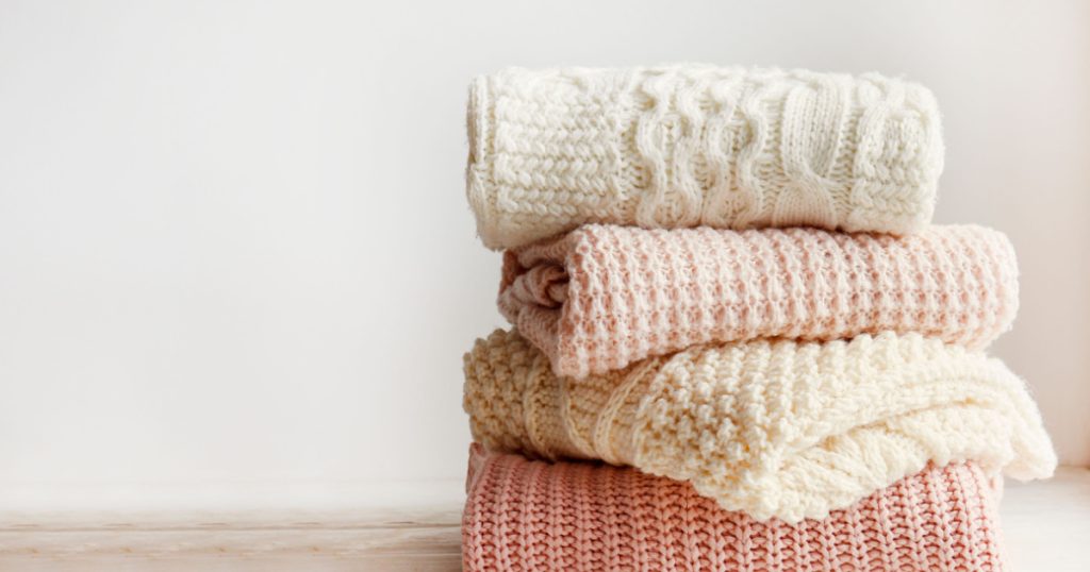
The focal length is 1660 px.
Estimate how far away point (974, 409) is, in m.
1.021
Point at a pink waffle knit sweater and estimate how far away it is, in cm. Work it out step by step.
Location: (752, 290)
Edges: (502, 299), (1017, 276)
Size in the image = √((1017 - 502)² + (299 - 276)²) = 516 px
Physical size ≈ 31.4 cm
Distance from the camera = focal length × physical size / size in the image = 1660 × 31.4 / 516 = 101.0 cm
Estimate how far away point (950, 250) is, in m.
1.033
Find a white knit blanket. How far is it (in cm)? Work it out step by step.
Location: (765, 414)
Edges: (464, 405), (1040, 423)
Size in the image = √((1040 - 464)² + (423 - 405)²) = 576 px
Physical size ≈ 34.5 cm
Distance from the camera = focal length × physical size / size in the image = 1660 × 34.5 / 576 = 99.4 cm
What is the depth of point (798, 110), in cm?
101.7
